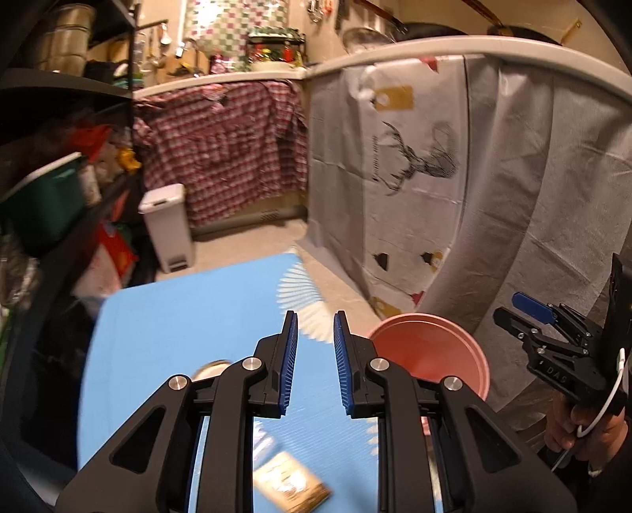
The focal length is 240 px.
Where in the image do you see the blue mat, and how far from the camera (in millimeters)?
[190, 316], 387 millimeters

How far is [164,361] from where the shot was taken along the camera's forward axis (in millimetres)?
302

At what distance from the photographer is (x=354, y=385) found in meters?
0.071

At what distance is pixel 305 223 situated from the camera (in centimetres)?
138.7

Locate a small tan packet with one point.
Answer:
[292, 483]

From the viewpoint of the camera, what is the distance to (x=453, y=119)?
367 millimetres

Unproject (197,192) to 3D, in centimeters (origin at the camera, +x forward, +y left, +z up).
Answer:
(103.4, 56.8, 30.7)

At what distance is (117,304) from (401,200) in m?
0.702

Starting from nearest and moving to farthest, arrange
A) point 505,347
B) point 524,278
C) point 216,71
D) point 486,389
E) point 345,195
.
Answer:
point 486,389 < point 524,278 < point 505,347 < point 345,195 < point 216,71

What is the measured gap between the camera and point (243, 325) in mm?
383

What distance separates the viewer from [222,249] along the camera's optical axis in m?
1.150

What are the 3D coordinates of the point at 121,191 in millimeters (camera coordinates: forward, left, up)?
(627, 682, 228)

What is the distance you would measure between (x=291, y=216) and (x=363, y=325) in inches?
33.17

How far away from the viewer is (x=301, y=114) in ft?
3.355

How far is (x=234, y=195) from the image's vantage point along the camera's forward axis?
113.1cm

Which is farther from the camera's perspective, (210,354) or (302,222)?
(302,222)

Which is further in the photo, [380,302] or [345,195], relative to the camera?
[345,195]

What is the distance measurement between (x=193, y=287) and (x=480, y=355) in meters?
0.582

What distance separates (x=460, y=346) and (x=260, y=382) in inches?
18.78
